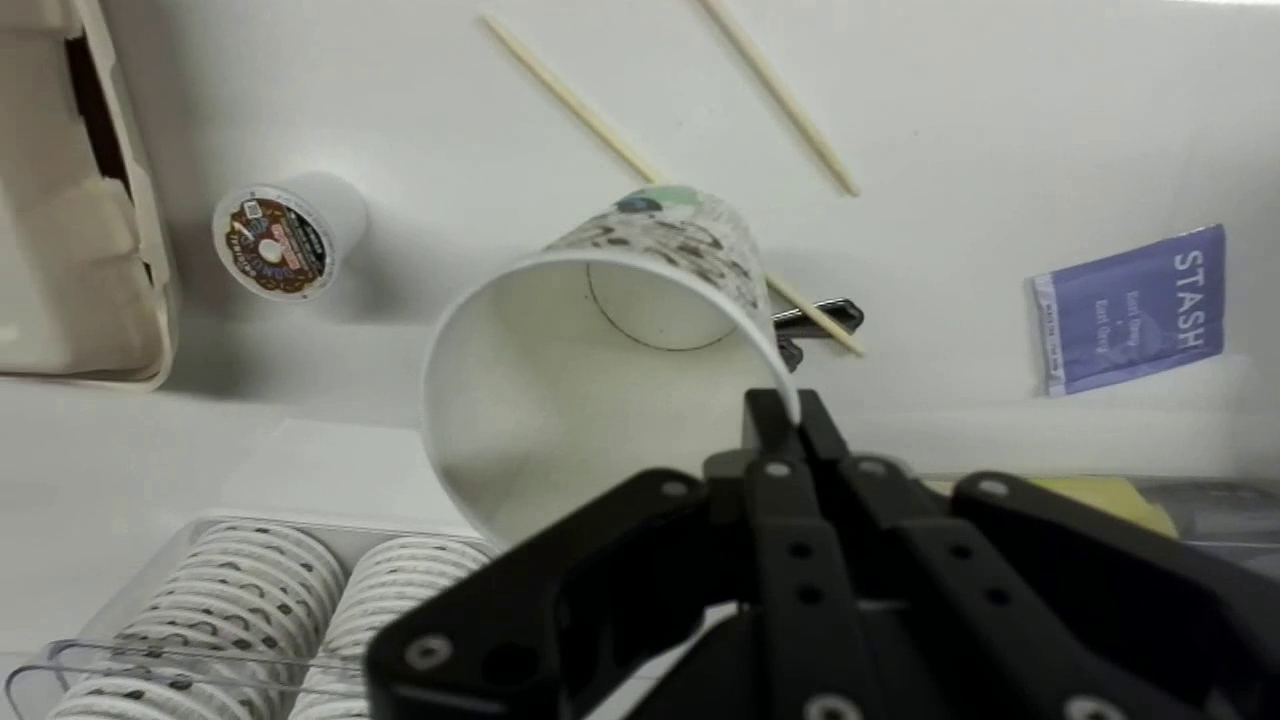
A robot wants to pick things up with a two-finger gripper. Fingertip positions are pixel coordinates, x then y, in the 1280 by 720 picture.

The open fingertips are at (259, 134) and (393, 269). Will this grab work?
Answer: Yes

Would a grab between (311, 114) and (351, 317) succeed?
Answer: Yes

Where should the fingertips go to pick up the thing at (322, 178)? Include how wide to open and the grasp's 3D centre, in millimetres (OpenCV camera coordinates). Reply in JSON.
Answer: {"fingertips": [[249, 150], [363, 288]], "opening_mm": 70, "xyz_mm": [-144, -60, 315]}

